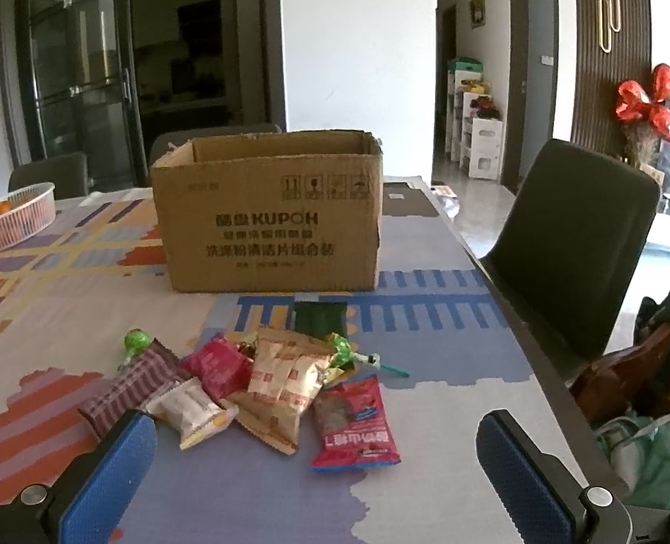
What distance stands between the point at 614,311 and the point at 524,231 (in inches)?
12.01

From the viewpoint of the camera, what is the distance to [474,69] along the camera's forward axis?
11.745ft

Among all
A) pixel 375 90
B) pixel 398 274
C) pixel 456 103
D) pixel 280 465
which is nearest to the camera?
pixel 280 465

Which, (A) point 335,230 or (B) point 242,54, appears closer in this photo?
(A) point 335,230

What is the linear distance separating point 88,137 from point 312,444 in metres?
2.023

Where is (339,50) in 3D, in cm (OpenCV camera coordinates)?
(2.5, -86.0, 134.1)

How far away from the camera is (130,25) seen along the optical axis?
1.343m

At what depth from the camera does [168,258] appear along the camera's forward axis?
397mm

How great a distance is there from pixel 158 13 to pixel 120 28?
1.124ft

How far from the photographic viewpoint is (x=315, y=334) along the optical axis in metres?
0.341

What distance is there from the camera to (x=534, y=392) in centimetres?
28.4

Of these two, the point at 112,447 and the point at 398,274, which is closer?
the point at 112,447

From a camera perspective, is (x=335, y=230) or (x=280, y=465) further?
(x=335, y=230)

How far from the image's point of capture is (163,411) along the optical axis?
0.826ft

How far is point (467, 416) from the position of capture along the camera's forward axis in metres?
0.268

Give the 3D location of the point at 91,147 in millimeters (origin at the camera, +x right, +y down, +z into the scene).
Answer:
(-1237, -664, 1655)

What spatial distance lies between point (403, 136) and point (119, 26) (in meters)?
1.396

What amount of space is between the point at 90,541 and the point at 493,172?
3903 millimetres

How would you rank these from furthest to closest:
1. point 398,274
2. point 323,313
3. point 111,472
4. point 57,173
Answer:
1. point 57,173
2. point 398,274
3. point 323,313
4. point 111,472

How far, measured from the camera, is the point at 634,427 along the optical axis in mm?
371

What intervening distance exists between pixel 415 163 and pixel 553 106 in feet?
5.209

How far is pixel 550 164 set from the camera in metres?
0.760

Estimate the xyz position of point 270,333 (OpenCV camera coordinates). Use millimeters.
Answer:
(-48, 46, 287)
